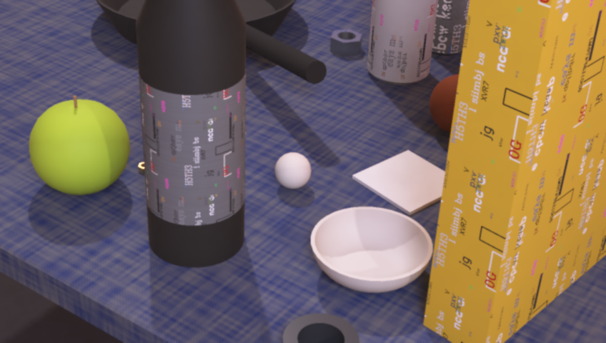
Question: depth check: the bowl at (371, 249) beyond the nut at (346, 42)? (yes/no)
Answer: no

Question: Estimate the camera's range to the tile at (404, 181).
Answer: 0.841 metres

Question: What's the camera depth reading for point (554, 301)?
Answer: 0.719 metres

Question: Say the depth of point (429, 189).
Answer: 0.833 metres

Question: Please report the distance between the lens and the ball at (292, 170).
Answer: 0.811 metres

Question: For this image, determine the depth of point (303, 18).
Answer: 1.131 metres

